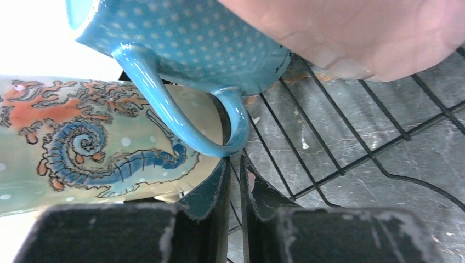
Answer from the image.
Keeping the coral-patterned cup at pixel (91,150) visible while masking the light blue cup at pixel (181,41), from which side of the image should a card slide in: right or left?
right
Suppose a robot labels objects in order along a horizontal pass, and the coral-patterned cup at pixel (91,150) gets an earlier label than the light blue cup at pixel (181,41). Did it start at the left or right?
left
